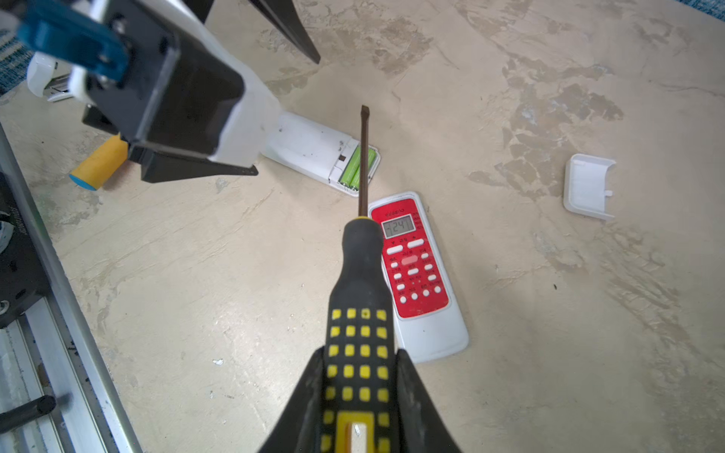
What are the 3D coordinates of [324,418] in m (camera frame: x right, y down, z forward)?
(-0.009, 0.047, 0.066)

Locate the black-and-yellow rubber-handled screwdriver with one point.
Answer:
(358,298)

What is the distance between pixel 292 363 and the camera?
0.219 meters

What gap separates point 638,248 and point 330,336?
0.287 meters

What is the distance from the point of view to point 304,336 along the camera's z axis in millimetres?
224

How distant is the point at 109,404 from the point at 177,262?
4.84 inches

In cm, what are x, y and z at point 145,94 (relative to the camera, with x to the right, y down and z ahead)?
(-6.0, -3.4, 7.2)

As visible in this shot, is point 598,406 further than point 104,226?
No

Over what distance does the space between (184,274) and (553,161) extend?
38.3 cm

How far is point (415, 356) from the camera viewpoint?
0.645ft

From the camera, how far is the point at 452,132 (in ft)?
0.905

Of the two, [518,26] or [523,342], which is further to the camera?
[518,26]

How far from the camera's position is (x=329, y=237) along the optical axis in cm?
25.2

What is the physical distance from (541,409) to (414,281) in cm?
12.7

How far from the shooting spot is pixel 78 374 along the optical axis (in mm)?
237

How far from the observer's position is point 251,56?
348 millimetres

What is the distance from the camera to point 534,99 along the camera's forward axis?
10.97 inches

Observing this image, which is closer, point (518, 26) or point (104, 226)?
point (104, 226)
